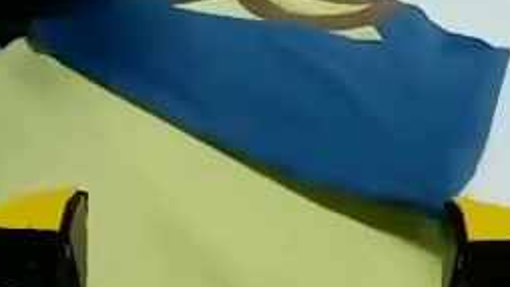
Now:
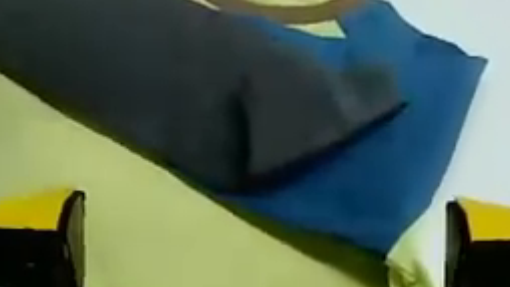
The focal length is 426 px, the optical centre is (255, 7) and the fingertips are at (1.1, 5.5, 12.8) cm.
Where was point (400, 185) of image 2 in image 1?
[446, 161]
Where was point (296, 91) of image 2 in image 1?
[344, 88]
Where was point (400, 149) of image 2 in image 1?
[442, 133]
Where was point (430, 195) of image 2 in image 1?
[473, 169]
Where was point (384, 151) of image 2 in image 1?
[428, 135]
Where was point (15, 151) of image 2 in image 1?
[79, 153]
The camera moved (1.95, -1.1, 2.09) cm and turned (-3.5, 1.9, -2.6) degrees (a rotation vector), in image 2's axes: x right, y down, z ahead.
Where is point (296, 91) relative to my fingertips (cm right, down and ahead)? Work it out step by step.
Match in image 1: (344, 88)
Lens distortion: small
With the camera's turn undone = (344, 88) rotated by (3.5, -1.9, 2.6) degrees = (325, 64)
Disparity in x = 325 − 296 = 29 px
Pixels from centre = 325 − 255 = 70 px
Depth = (focal length × move right − pixels from centre × move ahead) / disparity = (426 × 1.95 − 70 × 2.09) / 29 = (830.7 − 146.3) / 29 = 684.4 / 29 = 23.6 cm
Right of the camera = (x − centre x) × depth / focal length = (296 − 255) × 23.6 / 426 = 2.3 cm
Down from the camera = (y − centre y) × depth / focal length = (91 − 7) × 23.6 / 426 = 4.7 cm
Offset = (right, down, depth) − fingertips = (2.3, 4.7, 23.6) − (1.1, 5.5, 12.8) = (1.2, -0.8, 10.8) cm
If I closed now, would that point be between the fingertips? no
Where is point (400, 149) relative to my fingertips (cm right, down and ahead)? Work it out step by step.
Match in image 1: (442, 133)
Lens distortion: noticeable, but triangulation still works here
With the camera's turn undone = (442, 133) rotated by (3.5, -1.9, 2.6) degrees = (417, 111)
Disparity in y = 111 − 149 = -38 px
Pixels from centre = 111 − 7 = 104 px
Depth = (focal length × move down − pixels from centre × move ahead) / disparity = (426 × (-1.1) − 104 × 2.09) / (-38) = (-468.6 − 217.36) / (-38) = -685.96 / (-38) = 18.1 cm
Right of the camera ≈ 6.7 cm
Down from the camera ≈ 6.5 cm
Offset = (right, down, depth) − fingertips = (6.7, 6.5, 18.1) − (1.1, 5.5, 12.8) = (5.6, 1.0, 5.3) cm
If I closed now, would that point be between the fingertips? no
